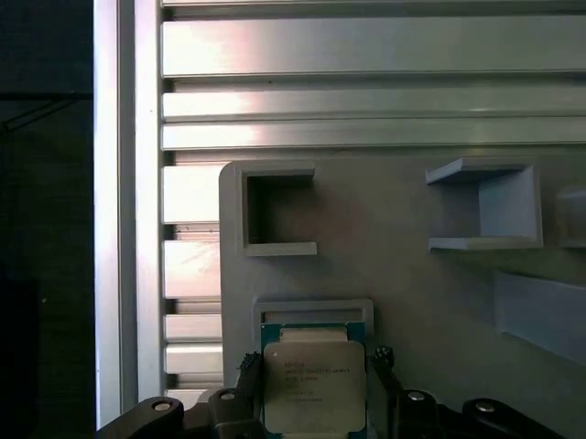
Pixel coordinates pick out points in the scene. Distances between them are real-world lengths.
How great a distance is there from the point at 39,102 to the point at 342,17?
1.033m

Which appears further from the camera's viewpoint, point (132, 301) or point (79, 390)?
point (79, 390)

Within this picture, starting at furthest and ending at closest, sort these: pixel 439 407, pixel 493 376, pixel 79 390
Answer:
pixel 79 390 → pixel 493 376 → pixel 439 407

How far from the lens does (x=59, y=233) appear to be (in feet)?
3.412

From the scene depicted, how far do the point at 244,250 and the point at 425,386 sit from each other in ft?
0.396

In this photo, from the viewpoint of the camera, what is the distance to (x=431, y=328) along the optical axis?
7.36 inches

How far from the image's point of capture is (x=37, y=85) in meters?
1.056

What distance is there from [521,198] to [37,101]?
1138 mm

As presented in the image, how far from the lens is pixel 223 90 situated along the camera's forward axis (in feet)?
0.652

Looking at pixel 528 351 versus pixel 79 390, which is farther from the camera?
pixel 79 390

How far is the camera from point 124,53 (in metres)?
0.198

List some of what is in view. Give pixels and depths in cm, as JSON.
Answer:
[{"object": "cpu", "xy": [315, 397], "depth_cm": 15.2}]

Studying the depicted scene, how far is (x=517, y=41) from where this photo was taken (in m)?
0.196

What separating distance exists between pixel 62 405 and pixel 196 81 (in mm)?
1184

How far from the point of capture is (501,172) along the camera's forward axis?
0.516 feet

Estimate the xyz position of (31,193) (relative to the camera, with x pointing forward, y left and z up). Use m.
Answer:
(1.046, 0.759, 0.090)

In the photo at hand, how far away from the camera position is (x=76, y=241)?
1.038m

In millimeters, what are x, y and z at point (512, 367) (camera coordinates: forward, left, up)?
(187, -115, -74)
